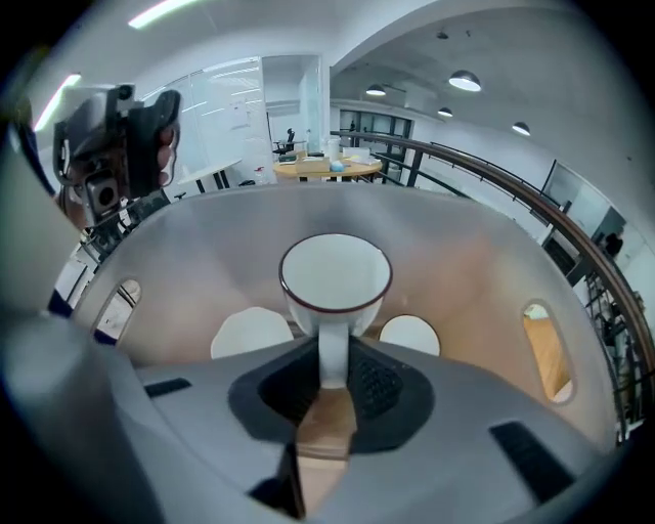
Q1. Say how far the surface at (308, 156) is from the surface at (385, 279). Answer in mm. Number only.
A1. 1425

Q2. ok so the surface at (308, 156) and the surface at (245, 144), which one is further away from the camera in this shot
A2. surface at (245, 144)

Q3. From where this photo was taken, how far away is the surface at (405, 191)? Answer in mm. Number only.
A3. 112

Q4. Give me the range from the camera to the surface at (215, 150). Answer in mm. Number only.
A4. 1822

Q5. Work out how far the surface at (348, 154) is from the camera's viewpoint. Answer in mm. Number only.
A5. 1321

